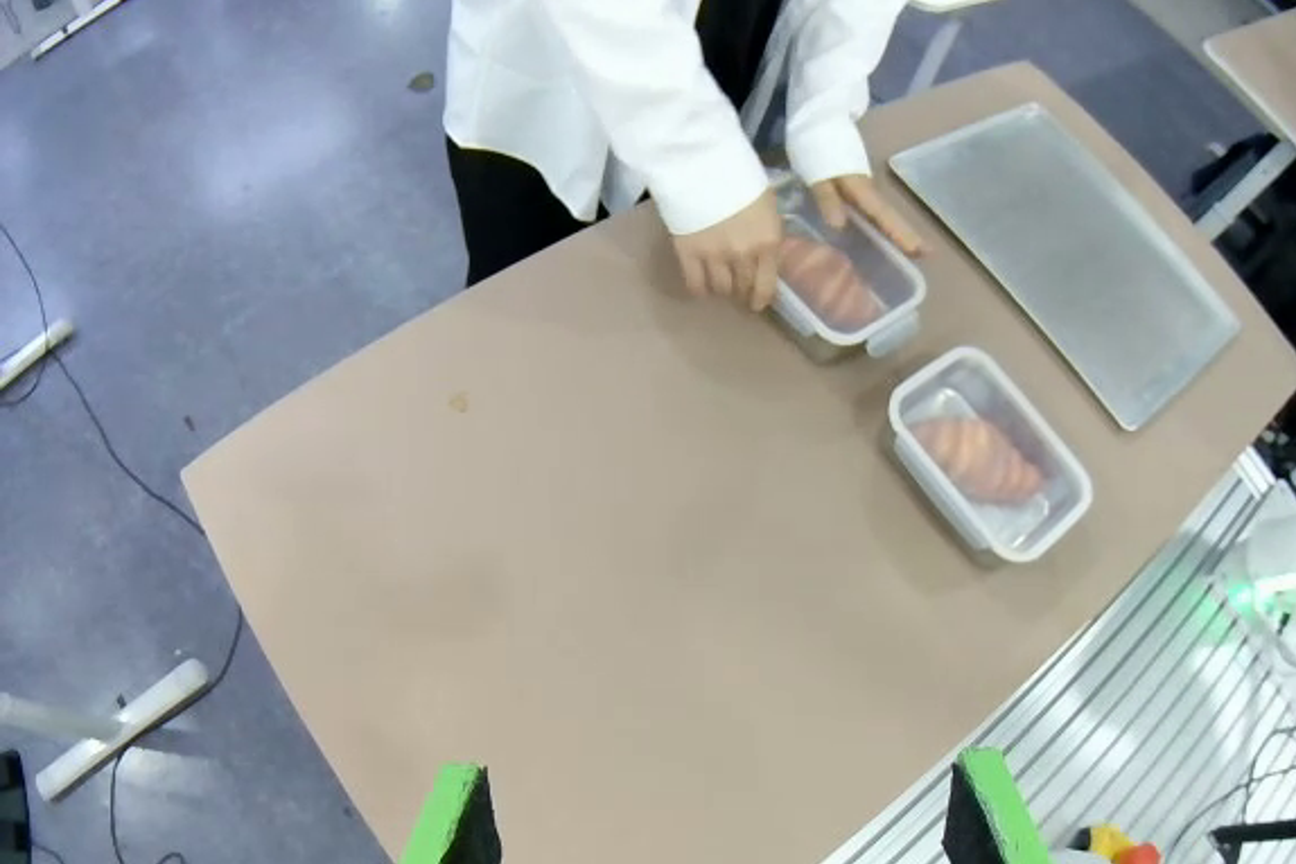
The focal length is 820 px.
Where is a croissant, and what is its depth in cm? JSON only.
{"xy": [976, 454], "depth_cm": 73.2}
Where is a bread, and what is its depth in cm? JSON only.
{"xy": [816, 269], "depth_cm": 75.1}
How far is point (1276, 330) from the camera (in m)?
0.918
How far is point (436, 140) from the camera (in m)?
1.824
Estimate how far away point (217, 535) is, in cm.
61.8
